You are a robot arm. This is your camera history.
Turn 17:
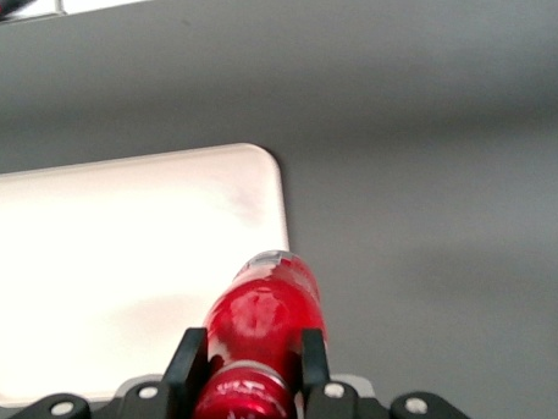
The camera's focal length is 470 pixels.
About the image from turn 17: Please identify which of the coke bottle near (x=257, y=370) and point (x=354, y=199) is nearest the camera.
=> the coke bottle near (x=257, y=370)
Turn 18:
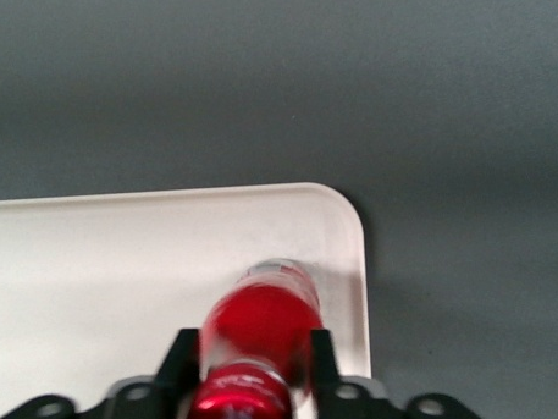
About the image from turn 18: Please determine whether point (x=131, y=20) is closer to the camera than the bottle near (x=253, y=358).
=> no
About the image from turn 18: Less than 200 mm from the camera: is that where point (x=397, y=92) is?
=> no
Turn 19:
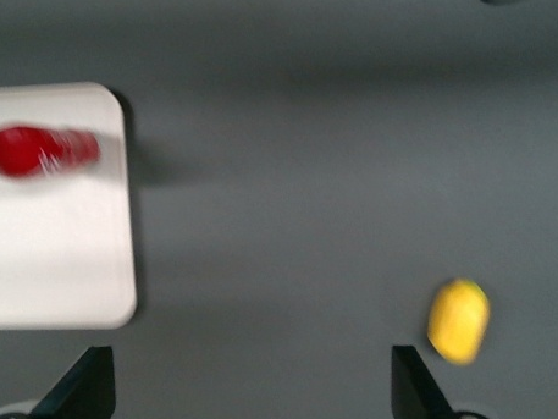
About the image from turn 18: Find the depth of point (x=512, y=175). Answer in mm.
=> about 285 mm
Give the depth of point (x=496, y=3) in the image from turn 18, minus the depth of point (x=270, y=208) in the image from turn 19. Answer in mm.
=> -221 mm
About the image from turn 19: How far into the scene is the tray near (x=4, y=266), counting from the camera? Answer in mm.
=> about 530 mm
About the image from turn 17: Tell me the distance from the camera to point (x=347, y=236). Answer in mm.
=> about 506 mm
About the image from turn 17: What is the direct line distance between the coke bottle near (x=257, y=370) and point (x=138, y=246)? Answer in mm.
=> about 430 mm
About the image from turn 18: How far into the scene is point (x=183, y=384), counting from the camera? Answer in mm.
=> about 131 mm
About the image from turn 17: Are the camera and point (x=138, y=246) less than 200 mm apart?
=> no
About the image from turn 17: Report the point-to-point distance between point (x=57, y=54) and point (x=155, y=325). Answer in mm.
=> about 325 mm
